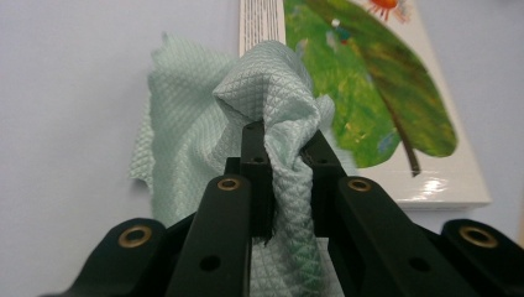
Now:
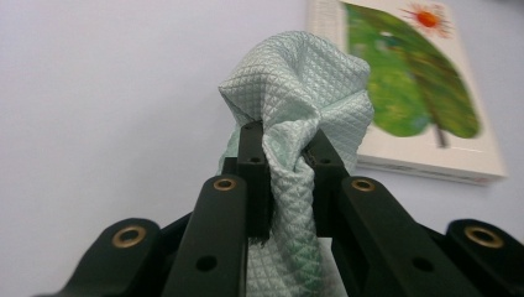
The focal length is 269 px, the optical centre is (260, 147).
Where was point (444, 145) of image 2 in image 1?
[416, 171]
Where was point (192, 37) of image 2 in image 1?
[80, 50]
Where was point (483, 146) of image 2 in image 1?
[461, 164]
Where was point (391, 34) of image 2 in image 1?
[340, 22]
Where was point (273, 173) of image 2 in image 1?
moved
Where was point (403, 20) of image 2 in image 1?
[354, 2]
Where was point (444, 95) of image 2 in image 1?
[411, 101]
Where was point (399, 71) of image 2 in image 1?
[355, 73]
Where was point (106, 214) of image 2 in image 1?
out of view
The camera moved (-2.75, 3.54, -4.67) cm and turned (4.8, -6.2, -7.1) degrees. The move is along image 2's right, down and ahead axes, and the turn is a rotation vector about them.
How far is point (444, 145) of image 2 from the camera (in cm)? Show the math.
Same point in image 1: (416, 171)
Lens distortion: small
Without the rotation = (416, 171) rotated by (-4.8, 6.2, 7.1) degrees = (454, 219)
Parallax in y = 219 - 145 = 74 px
Pixels from centre = 219 - 147 = 72 px
Depth = (focal length · move down - pixels from centre · move ahead) / parallax = (269 · 3.54 - 72 · (-4.67)) / 74 = (952.26 - (-336.24)) / 74 = 1288.5 / 74 = 17.4 cm
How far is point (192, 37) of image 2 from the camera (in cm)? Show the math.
Same point in image 1: (80, 50)
Lens distortion: small
Without the rotation = (80, 50) rotated by (-4.8, 6.2, 7.1) degrees = (134, 62)
Parallax in x = 134 - 192 = -58 px
Pixels from centre = 134 - 260 = -126 px
Depth = (focal length · move right - pixels from centre · move ahead) / parallax = (269 · (-2.75) - (-126) · (-4.67)) / (-58) = (-739.75 - 588.42) / (-58) = -1328.17 / (-58) = 22.9 cm
